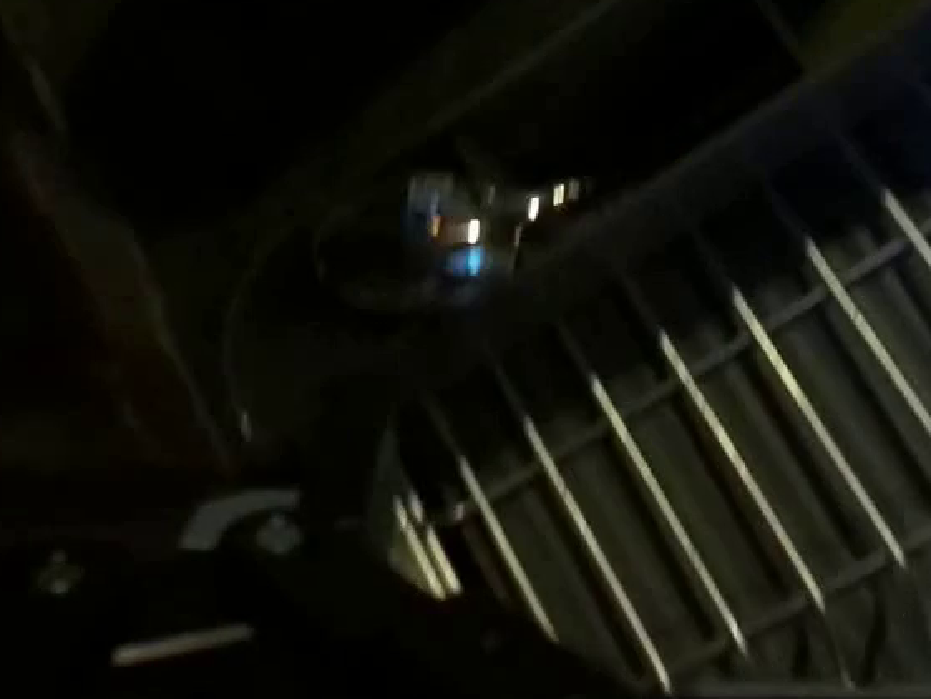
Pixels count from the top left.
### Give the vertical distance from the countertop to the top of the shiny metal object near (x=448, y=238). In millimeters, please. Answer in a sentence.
The top of the shiny metal object near (x=448, y=238) is 169 mm above the countertop.

